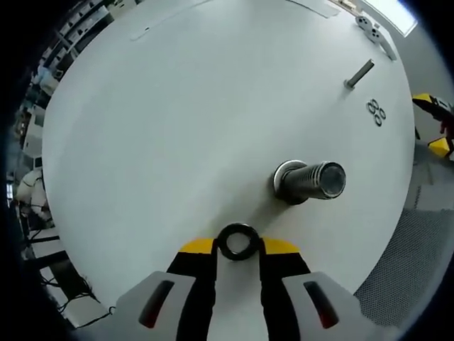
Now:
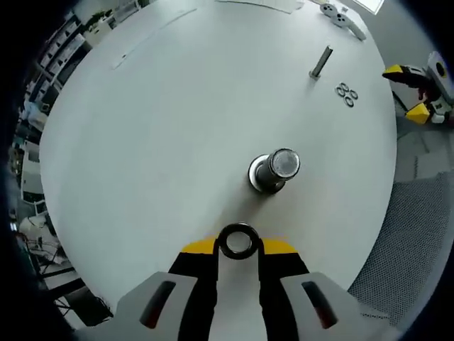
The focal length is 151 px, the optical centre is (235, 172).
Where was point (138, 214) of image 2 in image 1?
[136, 201]
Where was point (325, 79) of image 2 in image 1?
[357, 92]
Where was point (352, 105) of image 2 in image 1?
[380, 124]
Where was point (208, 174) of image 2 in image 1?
[225, 170]
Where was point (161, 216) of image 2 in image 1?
[162, 208]
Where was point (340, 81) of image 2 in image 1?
[371, 97]
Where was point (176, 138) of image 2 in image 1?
[193, 121]
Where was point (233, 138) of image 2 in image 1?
[259, 133]
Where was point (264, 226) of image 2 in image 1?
[277, 237]
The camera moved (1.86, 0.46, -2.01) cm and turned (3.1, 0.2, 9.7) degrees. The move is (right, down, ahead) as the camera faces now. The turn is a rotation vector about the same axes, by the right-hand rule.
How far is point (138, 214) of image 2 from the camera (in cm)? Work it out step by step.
In image 1: (136, 201)
Lens distortion: too large to triangulate
Depth ≈ 14.7 cm
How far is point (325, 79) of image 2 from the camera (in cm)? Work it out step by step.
In image 1: (357, 92)
Lens distortion: too large to triangulate
Depth ≈ 16.8 cm
